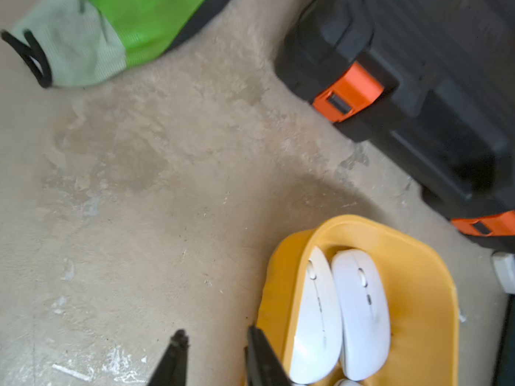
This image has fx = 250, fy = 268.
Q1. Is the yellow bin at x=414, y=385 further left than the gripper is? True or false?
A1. false

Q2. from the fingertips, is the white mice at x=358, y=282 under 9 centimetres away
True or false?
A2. false

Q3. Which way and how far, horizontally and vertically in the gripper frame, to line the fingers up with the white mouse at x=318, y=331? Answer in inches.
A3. 3.0 inches to the right / 3.3 inches down

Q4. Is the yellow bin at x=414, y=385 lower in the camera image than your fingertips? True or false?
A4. true

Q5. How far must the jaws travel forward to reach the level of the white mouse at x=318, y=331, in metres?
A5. approx. 0.070 metres

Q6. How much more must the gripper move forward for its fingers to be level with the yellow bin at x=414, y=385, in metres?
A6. approx. 0.063 metres

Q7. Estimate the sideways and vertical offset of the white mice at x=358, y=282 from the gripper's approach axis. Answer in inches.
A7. 4.9 inches to the right / 2.9 inches down

